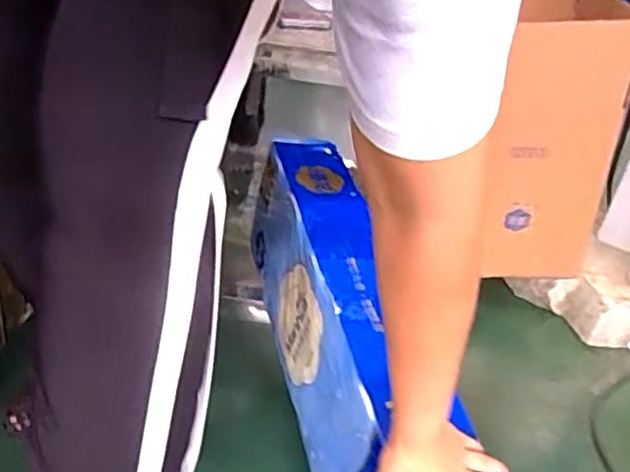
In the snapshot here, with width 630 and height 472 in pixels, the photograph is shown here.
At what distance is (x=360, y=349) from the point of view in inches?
27.31

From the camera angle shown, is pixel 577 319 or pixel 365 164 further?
pixel 577 319

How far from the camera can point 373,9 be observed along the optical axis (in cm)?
27.8

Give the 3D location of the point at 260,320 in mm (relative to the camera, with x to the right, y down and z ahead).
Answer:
(-93, 144, 1055)

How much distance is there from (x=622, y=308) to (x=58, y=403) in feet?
3.343

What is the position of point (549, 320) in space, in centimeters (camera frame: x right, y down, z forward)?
(45.6, 16.7, 127.4)

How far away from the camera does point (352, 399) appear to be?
0.676 metres

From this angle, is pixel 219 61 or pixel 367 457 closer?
pixel 219 61

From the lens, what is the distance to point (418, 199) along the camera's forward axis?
0.350 metres

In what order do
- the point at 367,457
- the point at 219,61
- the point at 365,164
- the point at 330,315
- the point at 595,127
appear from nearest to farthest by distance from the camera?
the point at 365,164 < the point at 219,61 < the point at 367,457 < the point at 330,315 < the point at 595,127

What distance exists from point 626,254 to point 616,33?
0.498 m

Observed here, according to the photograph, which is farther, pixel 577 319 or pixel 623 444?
pixel 577 319

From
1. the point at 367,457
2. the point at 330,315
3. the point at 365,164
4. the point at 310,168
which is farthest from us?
the point at 310,168

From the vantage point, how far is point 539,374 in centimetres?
116.4

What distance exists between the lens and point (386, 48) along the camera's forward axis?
0.291 meters

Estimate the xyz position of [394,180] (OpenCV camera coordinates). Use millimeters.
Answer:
(43, -30, 358)

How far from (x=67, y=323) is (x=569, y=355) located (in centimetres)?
99.4

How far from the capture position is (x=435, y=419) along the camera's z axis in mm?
476

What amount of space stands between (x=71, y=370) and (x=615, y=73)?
94.9 cm

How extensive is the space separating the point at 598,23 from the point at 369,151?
85.8cm

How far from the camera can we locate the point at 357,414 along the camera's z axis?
0.661 m

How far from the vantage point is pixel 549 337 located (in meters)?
1.241

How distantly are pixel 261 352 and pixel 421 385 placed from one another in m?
0.625
